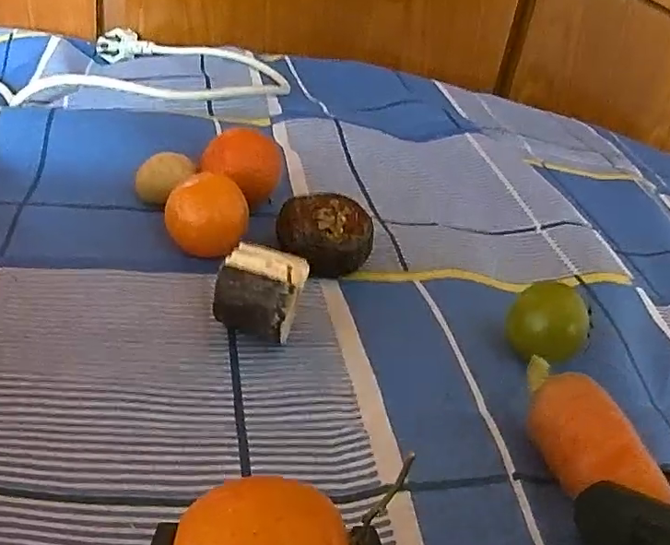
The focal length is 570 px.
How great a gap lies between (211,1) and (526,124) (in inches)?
11.31

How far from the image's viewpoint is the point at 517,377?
0.199m

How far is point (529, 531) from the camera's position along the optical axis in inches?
5.59

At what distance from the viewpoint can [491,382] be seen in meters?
0.194

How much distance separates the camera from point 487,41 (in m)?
0.519

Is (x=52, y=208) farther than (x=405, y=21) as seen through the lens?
No

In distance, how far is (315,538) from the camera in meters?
0.088

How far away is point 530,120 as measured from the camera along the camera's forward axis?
1.601 feet

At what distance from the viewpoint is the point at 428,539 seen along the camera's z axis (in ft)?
0.440

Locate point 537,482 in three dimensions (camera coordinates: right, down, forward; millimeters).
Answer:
(64, 61, 158)

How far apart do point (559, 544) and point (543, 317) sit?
0.283 ft

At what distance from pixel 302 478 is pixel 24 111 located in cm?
25.8

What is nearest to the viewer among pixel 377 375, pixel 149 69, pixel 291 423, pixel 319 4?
pixel 291 423

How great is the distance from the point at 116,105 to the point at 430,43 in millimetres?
321

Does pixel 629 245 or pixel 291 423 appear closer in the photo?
pixel 291 423

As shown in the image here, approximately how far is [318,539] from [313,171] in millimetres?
236

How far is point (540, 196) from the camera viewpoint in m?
0.333

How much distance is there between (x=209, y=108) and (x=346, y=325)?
192 mm

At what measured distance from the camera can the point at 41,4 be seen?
0.400m

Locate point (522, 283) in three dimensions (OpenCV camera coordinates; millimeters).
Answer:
(88, 3, 256)

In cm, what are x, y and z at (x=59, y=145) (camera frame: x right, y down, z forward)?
(-14.1, -7.3, 26.9)

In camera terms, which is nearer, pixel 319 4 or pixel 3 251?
pixel 3 251

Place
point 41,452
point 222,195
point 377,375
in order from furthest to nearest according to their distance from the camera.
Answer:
point 222,195, point 377,375, point 41,452
